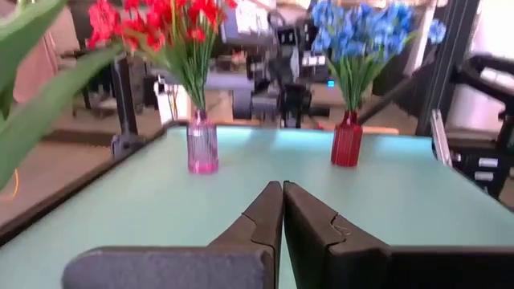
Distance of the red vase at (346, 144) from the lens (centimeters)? 55.9
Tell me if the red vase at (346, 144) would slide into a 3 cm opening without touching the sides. Nope
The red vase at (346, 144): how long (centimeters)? 12.1
